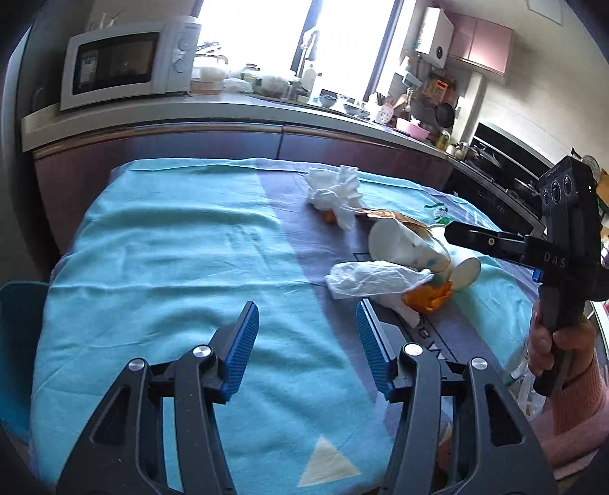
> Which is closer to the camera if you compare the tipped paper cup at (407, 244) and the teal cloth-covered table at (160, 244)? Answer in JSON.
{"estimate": "teal cloth-covered table"}
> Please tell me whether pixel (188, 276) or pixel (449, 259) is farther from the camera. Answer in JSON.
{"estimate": "pixel (449, 259)"}
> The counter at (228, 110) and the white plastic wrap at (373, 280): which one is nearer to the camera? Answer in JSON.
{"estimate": "white plastic wrap"}
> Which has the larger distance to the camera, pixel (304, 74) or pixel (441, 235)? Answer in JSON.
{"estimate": "pixel (304, 74)"}
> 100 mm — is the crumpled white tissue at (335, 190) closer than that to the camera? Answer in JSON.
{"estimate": false}
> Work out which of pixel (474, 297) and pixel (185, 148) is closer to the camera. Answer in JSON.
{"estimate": "pixel (474, 297)"}
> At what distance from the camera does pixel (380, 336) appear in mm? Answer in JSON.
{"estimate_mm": 86}
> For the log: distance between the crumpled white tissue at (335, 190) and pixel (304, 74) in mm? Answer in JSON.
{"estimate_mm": 1067}
